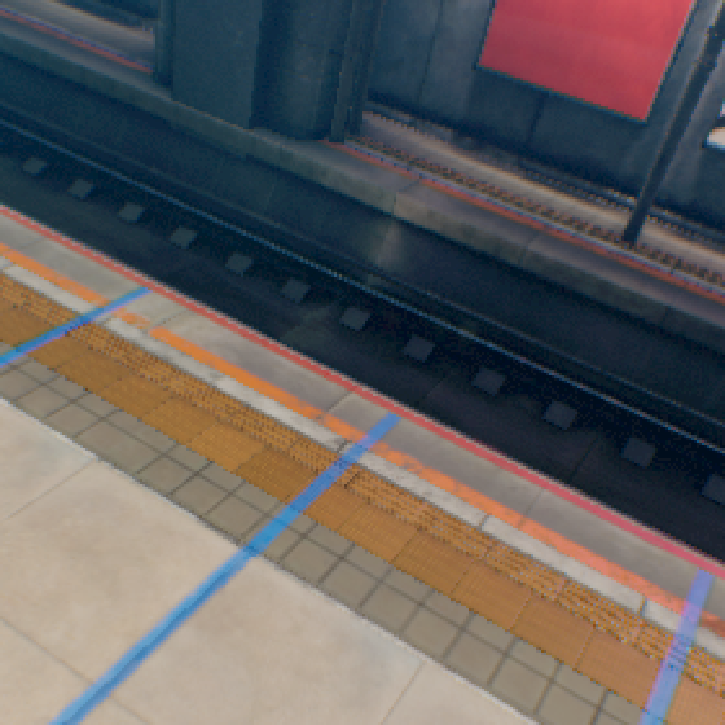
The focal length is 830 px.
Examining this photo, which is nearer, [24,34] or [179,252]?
[179,252]

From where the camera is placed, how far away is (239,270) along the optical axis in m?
12.0

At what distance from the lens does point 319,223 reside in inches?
510

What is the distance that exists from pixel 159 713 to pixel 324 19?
1035 centimetres

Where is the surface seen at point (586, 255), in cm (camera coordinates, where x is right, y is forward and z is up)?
(299, 1179, 135)

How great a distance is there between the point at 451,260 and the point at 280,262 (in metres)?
2.44

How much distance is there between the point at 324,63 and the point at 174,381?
23.0ft

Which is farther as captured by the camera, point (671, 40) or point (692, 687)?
point (671, 40)

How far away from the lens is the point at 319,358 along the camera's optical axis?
1063 centimetres

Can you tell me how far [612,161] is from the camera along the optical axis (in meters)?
13.5

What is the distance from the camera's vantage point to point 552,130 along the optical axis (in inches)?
540

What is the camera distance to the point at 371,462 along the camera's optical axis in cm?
714

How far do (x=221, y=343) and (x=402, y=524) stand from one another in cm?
283

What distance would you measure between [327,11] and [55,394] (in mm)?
7694

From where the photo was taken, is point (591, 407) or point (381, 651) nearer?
point (381, 651)

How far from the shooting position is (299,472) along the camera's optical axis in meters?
6.83

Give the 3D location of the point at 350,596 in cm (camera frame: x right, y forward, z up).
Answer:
(-10, 581, -172)

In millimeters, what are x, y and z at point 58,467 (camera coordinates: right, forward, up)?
(-2387, 6267, -845)

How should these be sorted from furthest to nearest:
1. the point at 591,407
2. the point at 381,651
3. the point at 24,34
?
the point at 24,34, the point at 591,407, the point at 381,651

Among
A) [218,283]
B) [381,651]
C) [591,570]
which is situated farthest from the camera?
[218,283]

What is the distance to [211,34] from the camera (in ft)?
42.2

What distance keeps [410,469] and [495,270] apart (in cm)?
545

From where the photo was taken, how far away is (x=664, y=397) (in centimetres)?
1098
